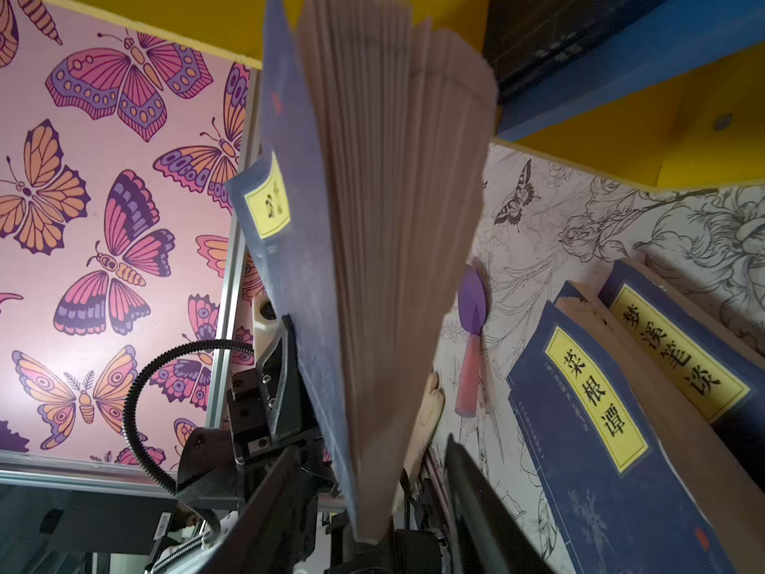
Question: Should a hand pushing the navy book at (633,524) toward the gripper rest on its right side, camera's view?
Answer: yes

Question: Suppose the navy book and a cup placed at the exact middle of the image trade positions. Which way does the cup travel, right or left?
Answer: right

